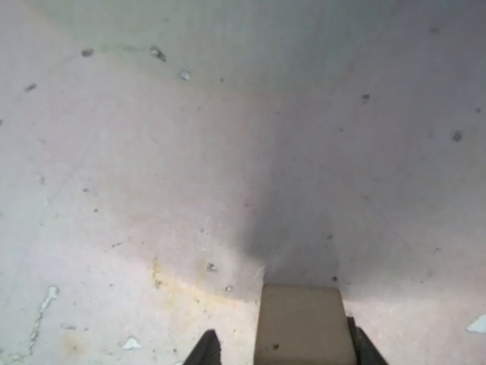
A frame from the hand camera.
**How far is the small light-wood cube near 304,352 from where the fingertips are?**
22 mm

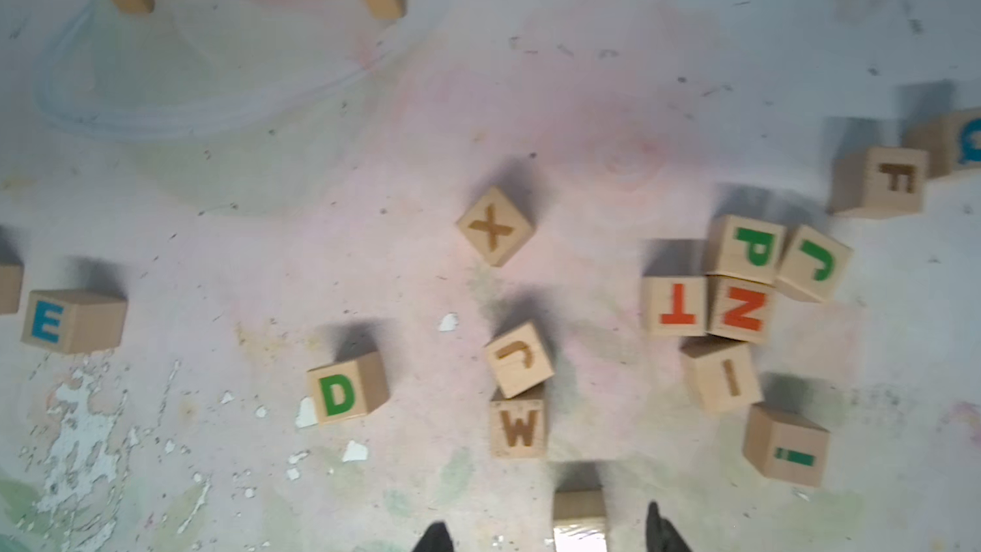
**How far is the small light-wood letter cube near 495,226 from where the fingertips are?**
163 mm

